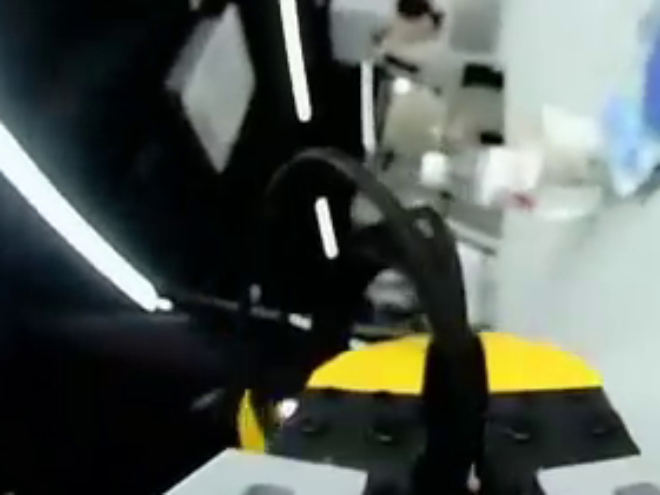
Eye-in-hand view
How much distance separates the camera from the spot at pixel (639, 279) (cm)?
33.5 cm
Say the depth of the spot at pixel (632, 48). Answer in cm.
36.2 cm
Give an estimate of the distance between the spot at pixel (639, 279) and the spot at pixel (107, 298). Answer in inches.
125.7 in
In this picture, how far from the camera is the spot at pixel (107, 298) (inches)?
119.3 in
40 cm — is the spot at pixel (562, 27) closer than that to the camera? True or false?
false
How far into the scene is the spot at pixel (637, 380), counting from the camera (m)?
0.316 m
